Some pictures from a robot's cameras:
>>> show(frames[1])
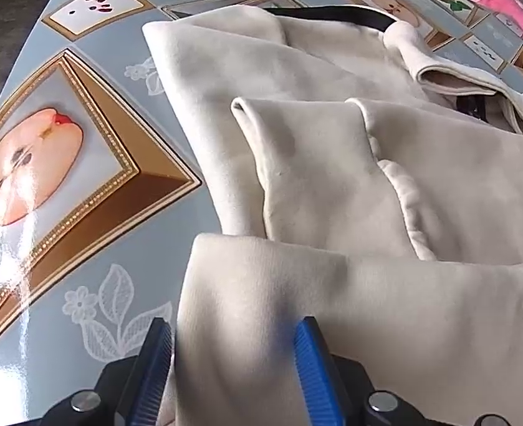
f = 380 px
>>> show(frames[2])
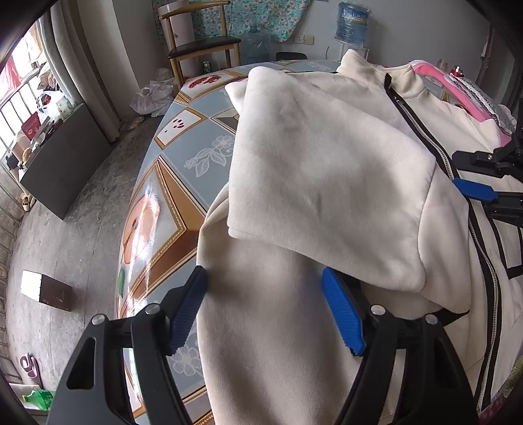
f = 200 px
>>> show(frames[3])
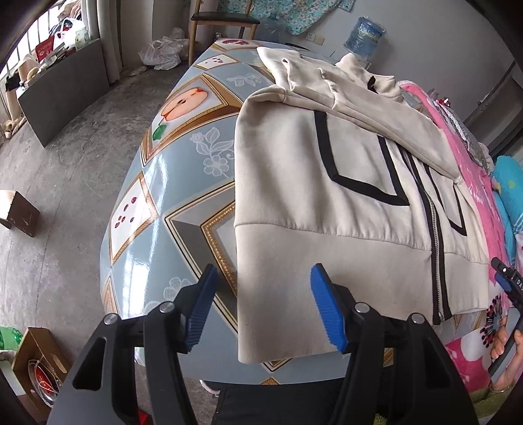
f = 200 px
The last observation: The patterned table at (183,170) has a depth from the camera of 15.1 centimetres.
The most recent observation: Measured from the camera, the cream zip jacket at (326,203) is 15.3 centimetres away.
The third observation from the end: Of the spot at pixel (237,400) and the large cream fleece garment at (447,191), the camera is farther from the large cream fleece garment at (447,191).
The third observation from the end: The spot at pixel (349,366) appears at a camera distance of 9.3 centimetres.
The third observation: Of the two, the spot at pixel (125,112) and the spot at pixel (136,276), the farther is the spot at pixel (125,112).
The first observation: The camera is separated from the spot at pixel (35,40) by 21.0 centimetres.
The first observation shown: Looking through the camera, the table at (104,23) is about 21.3 centimetres away.
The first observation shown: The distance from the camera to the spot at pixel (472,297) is 14.7 centimetres.
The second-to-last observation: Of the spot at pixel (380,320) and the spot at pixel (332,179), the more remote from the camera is the spot at pixel (332,179).
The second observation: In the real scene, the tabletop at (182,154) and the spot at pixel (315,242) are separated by 15.7 centimetres, point to point.
